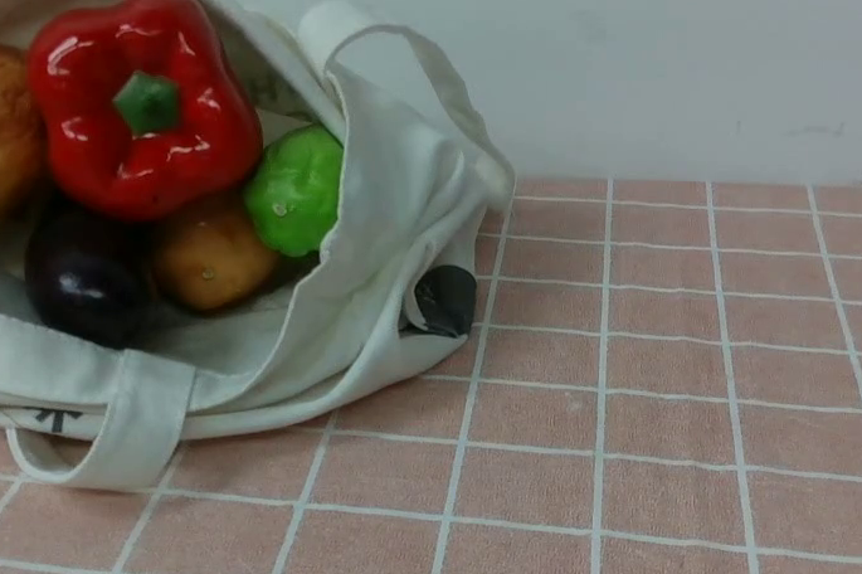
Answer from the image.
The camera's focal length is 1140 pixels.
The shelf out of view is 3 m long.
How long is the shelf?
3 m long
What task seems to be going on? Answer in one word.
Unclear
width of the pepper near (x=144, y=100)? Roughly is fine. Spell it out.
Seven centimetres.
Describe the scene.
An open, pale cloth bag lies on a pink surface with a white grid pattern, against a pale wall. Inside it are a shiny red bell pepper, a dark purple rounded item, a bumpy green item and some brownish-orange items. The right side of the surface is empty.
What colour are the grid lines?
The grid lines are white.
